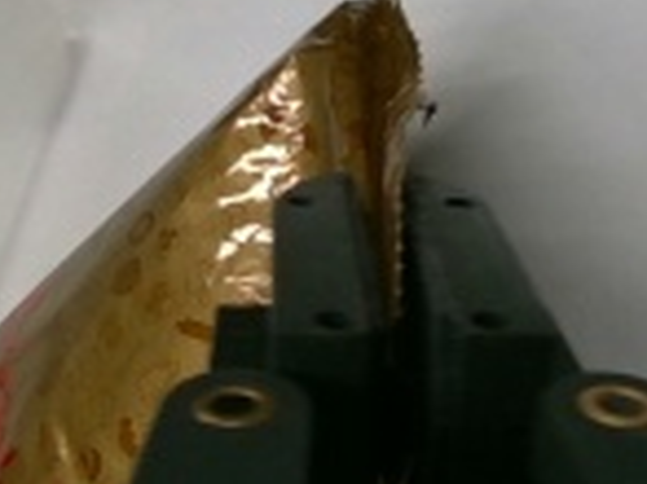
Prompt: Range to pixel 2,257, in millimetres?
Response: 233

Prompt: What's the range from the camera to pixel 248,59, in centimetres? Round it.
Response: 21

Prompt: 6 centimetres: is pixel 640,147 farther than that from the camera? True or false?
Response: true

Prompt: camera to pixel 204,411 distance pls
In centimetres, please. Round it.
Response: 7

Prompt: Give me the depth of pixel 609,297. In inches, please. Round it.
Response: 5

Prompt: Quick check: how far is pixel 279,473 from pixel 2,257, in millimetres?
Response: 186

